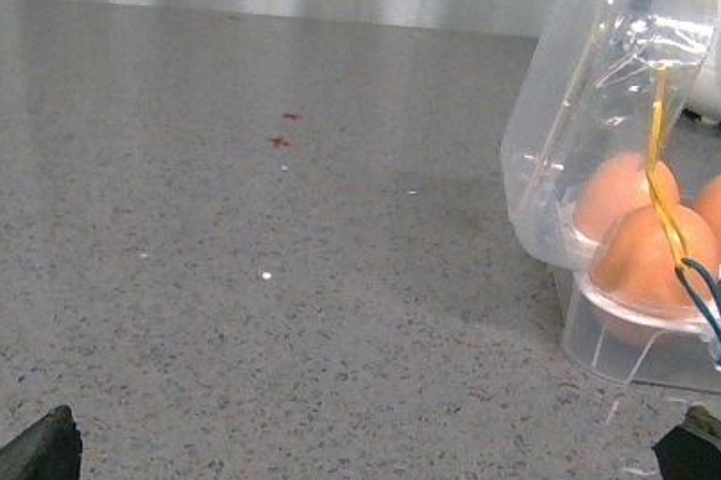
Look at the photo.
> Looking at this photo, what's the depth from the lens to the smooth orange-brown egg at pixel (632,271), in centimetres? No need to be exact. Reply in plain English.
It's roughly 25 cm from the lens.
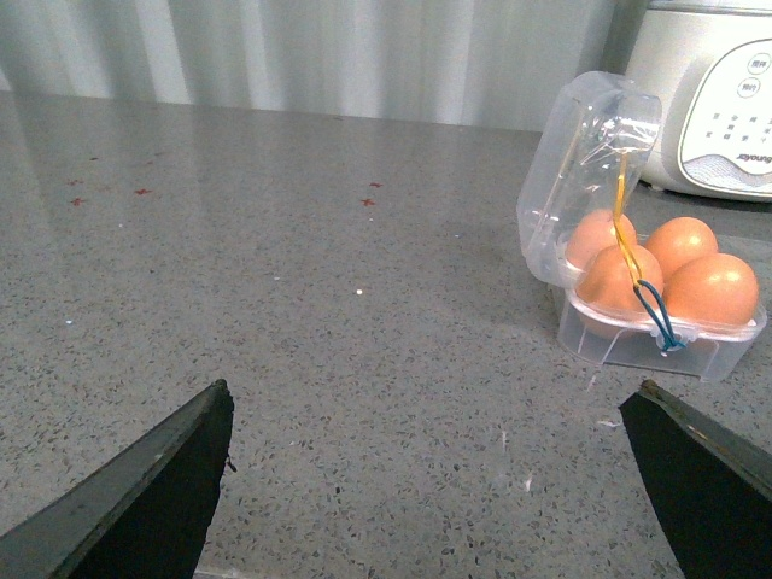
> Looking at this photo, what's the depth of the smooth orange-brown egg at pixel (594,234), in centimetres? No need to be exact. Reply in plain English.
It's roughly 27 cm from the lens.
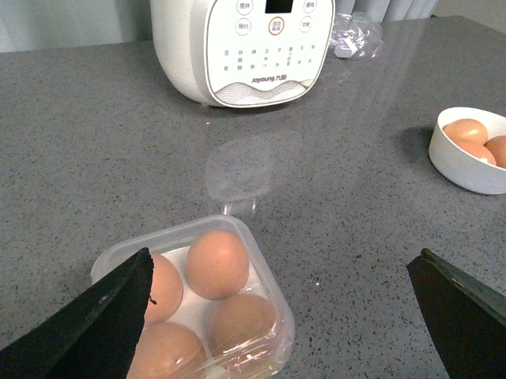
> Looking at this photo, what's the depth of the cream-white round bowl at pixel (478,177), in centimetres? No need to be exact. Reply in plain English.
It's roughly 33 cm from the lens.
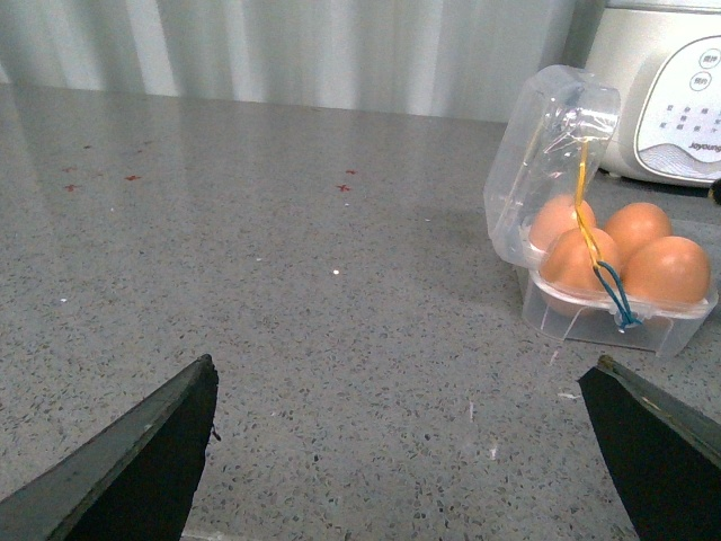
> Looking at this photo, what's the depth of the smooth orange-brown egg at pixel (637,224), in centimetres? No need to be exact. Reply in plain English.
It's roughly 28 cm from the lens.
